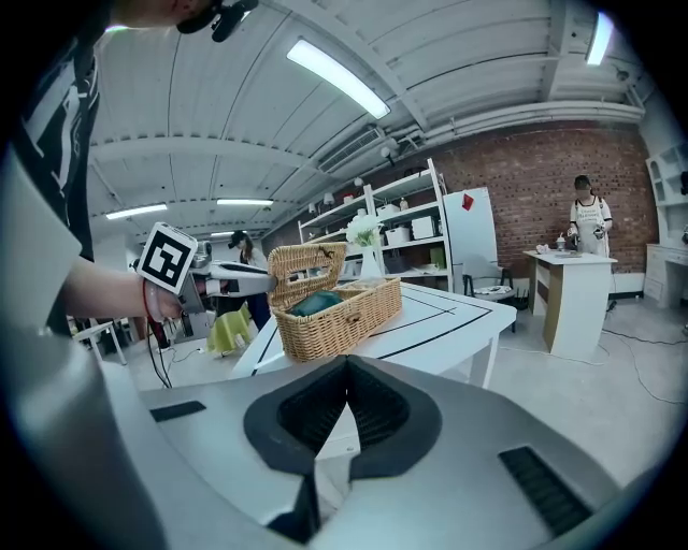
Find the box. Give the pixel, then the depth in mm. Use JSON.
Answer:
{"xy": [344, 313], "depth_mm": 252}

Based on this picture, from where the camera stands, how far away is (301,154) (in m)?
2.438

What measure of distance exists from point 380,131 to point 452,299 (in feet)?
8.727

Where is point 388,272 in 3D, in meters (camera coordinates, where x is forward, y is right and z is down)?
(2.440, 0.638, -0.052)

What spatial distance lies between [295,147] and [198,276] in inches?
119.97

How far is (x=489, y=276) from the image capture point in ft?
4.681

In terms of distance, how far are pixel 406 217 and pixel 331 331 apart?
2.456 metres

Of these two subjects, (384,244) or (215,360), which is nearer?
(215,360)

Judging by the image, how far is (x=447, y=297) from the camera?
45.7 cm

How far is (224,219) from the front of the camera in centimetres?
418.7

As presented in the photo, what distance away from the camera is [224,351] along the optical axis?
1618 mm

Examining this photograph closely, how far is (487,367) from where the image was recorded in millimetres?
224

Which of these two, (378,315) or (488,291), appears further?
(488,291)

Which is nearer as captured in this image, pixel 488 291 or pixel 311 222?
pixel 488 291

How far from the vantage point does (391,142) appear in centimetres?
200.2

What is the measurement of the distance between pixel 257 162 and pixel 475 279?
3734mm

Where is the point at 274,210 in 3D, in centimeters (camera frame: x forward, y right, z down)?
(457.2, -224.3, -204.1)

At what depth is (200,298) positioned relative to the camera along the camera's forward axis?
0.169 metres
